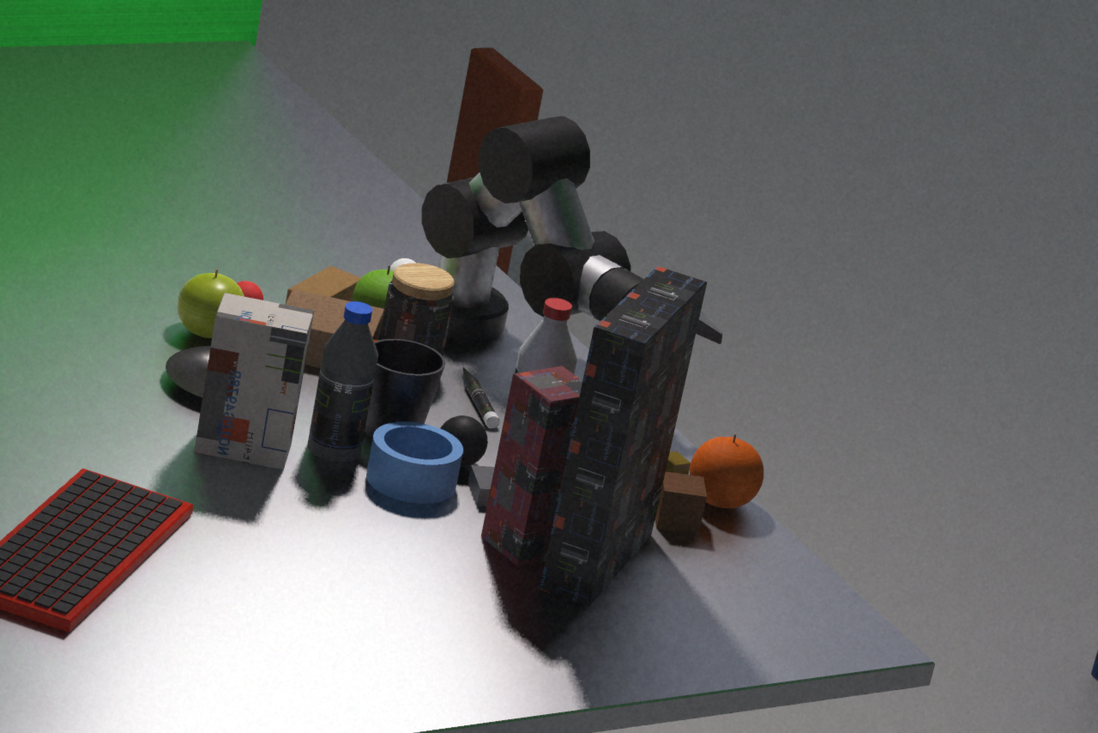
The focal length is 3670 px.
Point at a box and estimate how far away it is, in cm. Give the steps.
Position in the image: (622, 434)
Edge pixels: (584, 604), (658, 267)
Apparent size = sqrt((658 - 584)^2 + (604 - 267)^2) = 345 px
Physical size ≈ 36.4 cm
Depth = focal length * physical size / apparent size = 3670 * 36.4 / 345 = 387.2 cm
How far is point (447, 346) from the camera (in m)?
4.36
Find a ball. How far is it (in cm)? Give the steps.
Position in the image: (467, 438)
Edge pixels: (456, 416), (479, 460)
Apparent size = sqrt((479 - 456)^2 + (460 - 416)^2) = 50 px
Physical size ≈ 5.5 cm
Depth = focal length * physical size / apparent size = 3670 * 5.5 / 50 = 403.7 cm
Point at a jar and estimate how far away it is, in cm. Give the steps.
Position in the image: (419, 305)
Edge pixels: (412, 340), (426, 264)
Apparent size = sqrt((426 - 412)^2 + (340 - 264)^2) = 77 px
Physical size ≈ 9.2 cm
Depth = focal length * physical size / apparent size = 3670 * 9.2 / 77 = 438.5 cm
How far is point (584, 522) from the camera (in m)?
3.81
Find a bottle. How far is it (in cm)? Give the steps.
Position in the image: (344, 388)
Edge pixels: (331, 460), (360, 302)
Apparent size = sqrt((360 - 331)^2 + (460 - 302)^2) = 161 px
Physical size ≈ 18.1 cm
Depth = focal length * physical size / apparent size = 3670 * 18.1 / 161 = 412.6 cm
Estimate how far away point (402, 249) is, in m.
4.59
